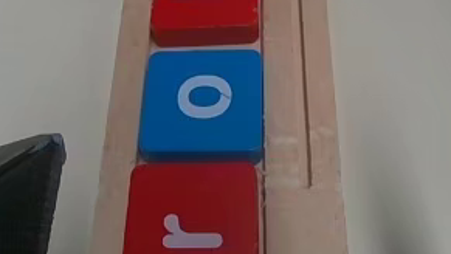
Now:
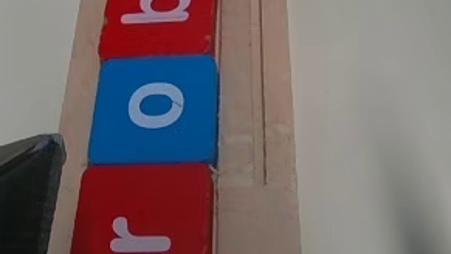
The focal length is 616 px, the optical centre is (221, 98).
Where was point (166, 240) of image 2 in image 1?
[218, 237]
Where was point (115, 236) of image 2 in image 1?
[167, 232]
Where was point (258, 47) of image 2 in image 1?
[300, 51]
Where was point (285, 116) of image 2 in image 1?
[329, 120]
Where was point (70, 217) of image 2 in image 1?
[119, 211]
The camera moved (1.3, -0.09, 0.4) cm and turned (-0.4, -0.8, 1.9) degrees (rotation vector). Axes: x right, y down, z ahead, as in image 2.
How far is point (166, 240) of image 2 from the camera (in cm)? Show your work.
In image 1: (218, 237)
Lens distortion: small
Without the rotation = (218, 237) rotated by (0.4, 0.8, -1.9) degrees = (231, 232)
Shift in x = 231 − 166 = 65 px
Pixels from centre = 231 − 221 = 10 px
Depth = (focal length × move right − pixels from centre × move ahead) ÷ shift = (616 × 1.3 − 10 × 0.4) ÷ 65 = (800.8 − 4) ÷ 65 = 796.8 ÷ 65 = 12.3 cm
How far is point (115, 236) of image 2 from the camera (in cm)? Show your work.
In image 1: (167, 232)
Lens distortion: small
Without the rotation = (167, 232) rotated by (0.4, 0.8, -1.9) degrees = (180, 229)
Shift in x = 180 − 115 = 65 px
Pixels from centre = 180 − 221 = -41 px
Depth = (focal length × move right − pixels from centre × move ahead) ÷ shift = (616 × 1.3 − (-41) × 0.4) ÷ 65 = (800.8 − (-16.4)) ÷ 65 = 817.2 ÷ 65 = 12.6 cm
